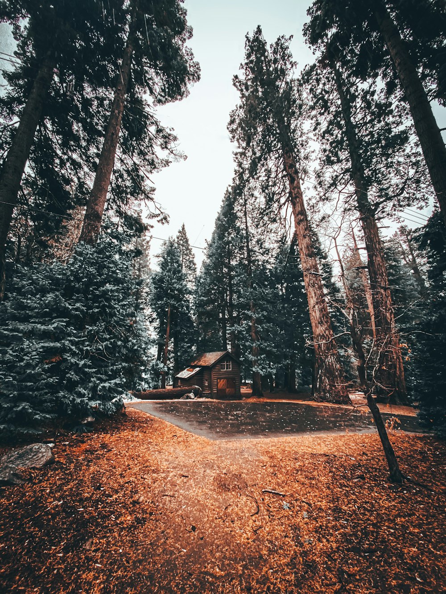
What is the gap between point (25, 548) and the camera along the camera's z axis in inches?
84.9

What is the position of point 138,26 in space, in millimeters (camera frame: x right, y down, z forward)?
(-3586, -11548, 9023)

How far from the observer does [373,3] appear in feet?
19.3

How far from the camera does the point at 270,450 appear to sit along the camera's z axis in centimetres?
471

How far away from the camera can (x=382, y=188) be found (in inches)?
355

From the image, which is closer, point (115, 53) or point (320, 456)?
point (320, 456)

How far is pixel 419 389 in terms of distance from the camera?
5.68m

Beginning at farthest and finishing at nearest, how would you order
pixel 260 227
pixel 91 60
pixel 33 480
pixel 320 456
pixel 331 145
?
pixel 260 227 → pixel 331 145 → pixel 91 60 → pixel 320 456 → pixel 33 480

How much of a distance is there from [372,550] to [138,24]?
16747mm

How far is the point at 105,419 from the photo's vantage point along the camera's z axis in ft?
18.6

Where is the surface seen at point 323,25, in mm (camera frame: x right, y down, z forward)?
(3263, -8852, 6895)

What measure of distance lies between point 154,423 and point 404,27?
541 inches

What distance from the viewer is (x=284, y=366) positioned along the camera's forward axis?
68.2 feet

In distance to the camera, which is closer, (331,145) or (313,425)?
(313,425)

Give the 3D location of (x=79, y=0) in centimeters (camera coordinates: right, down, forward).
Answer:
(-496, -1025, 730)

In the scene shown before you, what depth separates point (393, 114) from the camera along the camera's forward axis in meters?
8.66

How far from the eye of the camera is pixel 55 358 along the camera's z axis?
15.2ft

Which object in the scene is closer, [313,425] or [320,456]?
[320,456]

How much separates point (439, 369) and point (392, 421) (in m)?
2.55

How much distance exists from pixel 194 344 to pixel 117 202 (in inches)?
730

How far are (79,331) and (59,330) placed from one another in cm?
44

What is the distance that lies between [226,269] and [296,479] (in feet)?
65.5

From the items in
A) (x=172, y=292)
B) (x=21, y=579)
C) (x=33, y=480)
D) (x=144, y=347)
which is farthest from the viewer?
(x=172, y=292)
